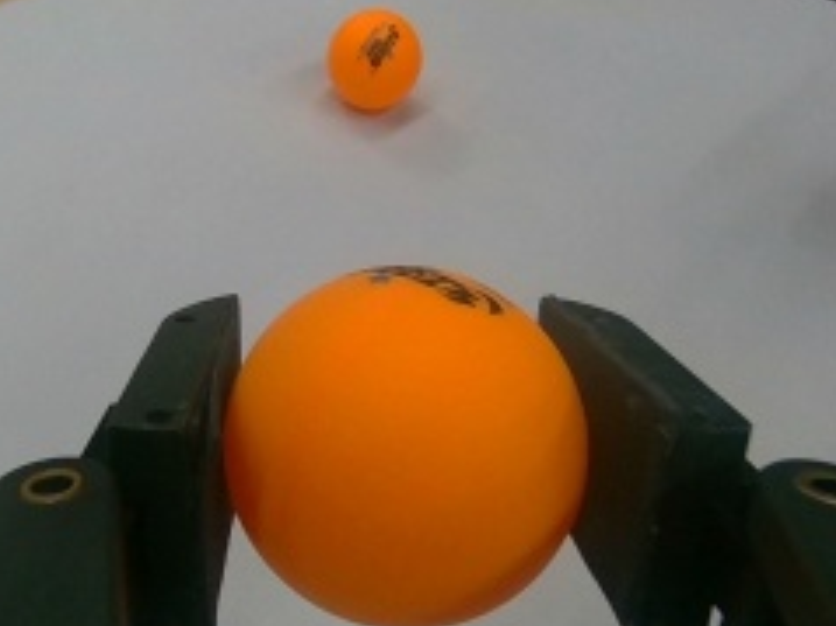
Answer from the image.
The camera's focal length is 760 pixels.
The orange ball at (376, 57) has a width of 3.9 cm.
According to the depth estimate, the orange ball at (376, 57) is 30.5 cm from the camera.
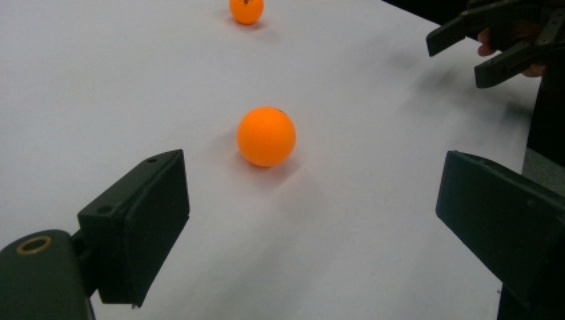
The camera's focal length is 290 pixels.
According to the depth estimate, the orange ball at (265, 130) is 18.5 cm from the camera.
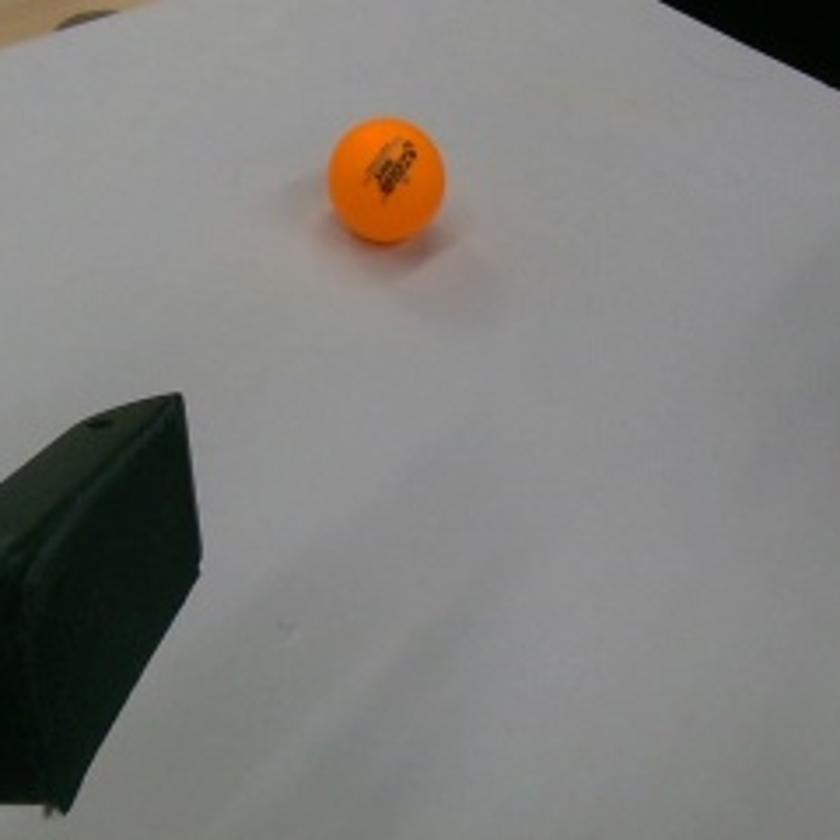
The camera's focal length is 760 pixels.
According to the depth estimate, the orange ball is 24.1 cm from the camera.
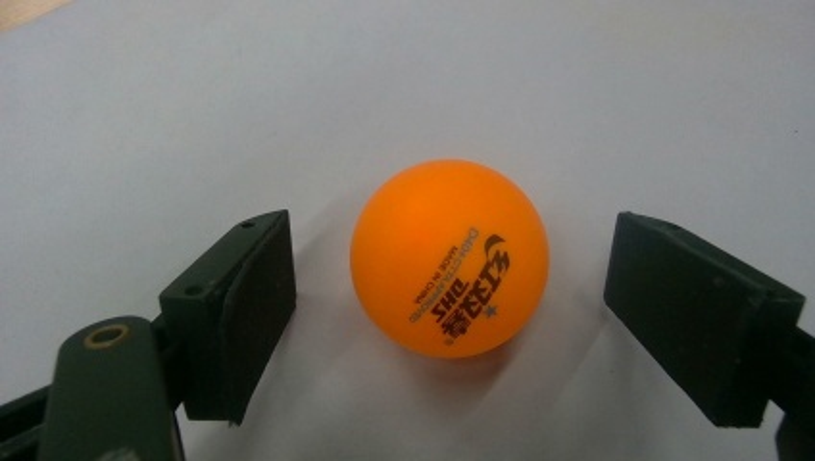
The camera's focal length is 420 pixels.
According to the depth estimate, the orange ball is 7.0 cm from the camera.
